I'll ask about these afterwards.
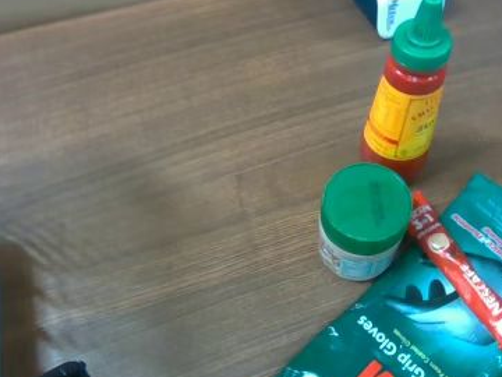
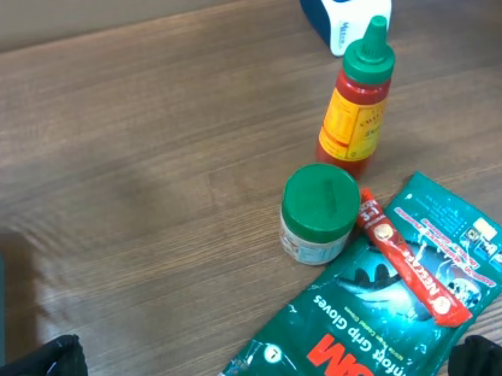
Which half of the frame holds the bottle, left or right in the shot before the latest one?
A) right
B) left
A
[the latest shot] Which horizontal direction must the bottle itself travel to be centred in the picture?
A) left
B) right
A
